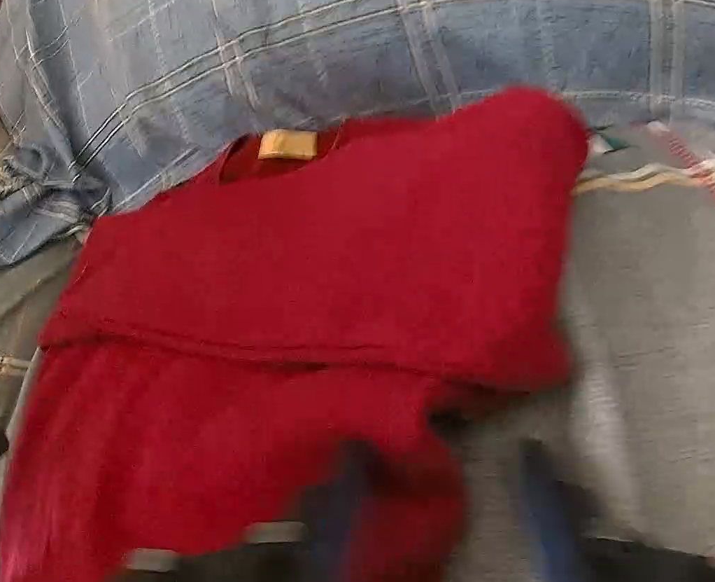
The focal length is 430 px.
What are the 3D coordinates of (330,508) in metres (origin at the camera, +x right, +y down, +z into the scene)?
(-0.007, 0.045, 0.083)

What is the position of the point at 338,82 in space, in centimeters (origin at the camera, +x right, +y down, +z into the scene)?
(-2.0, -15.8, 30.2)

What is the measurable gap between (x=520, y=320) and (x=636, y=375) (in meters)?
0.04

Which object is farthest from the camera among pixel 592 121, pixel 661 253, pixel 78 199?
pixel 78 199

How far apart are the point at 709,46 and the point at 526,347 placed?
25.8 cm

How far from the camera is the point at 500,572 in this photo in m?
0.09

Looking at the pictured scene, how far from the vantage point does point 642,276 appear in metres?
0.14

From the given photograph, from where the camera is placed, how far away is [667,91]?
0.21 m

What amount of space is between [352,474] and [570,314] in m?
0.10

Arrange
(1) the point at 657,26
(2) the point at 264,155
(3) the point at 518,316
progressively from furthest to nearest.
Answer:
(2) the point at 264,155
(1) the point at 657,26
(3) the point at 518,316

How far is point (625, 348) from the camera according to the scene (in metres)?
0.12

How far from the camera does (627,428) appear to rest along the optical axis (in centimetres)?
10.5

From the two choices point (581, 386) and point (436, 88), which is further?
point (436, 88)

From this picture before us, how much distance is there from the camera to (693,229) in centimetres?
14.1

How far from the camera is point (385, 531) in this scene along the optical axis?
0.10 m

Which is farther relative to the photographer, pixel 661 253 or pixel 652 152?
pixel 652 152

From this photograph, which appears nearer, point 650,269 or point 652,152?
point 650,269

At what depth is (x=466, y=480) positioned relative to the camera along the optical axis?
0.383 feet

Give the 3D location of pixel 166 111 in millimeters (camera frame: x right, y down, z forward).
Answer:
(-189, -172, 359)

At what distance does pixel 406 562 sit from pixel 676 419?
0.09 m

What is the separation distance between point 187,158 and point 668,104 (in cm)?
41.6

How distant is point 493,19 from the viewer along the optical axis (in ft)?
0.77

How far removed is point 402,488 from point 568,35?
0.28m
